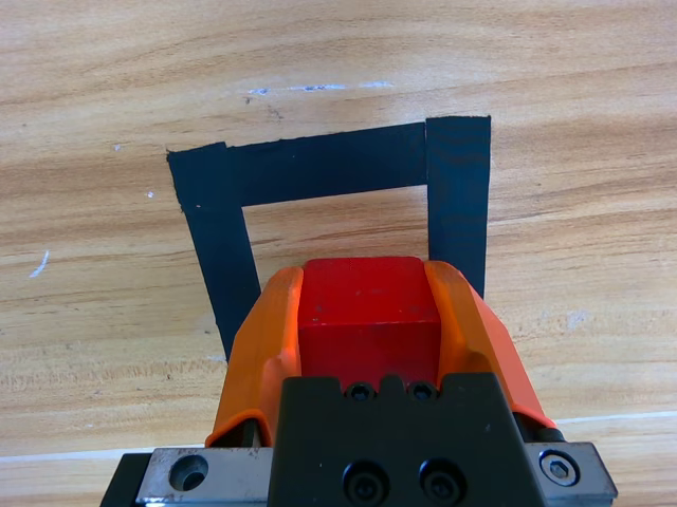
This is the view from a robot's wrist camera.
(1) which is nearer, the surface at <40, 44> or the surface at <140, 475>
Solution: I'd say the surface at <140, 475>.
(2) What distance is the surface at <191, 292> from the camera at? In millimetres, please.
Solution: The camera is 155 mm from the surface at <191, 292>.
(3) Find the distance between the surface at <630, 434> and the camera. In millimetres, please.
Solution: It's 182 mm away.
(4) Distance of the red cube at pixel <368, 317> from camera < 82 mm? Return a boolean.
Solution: False
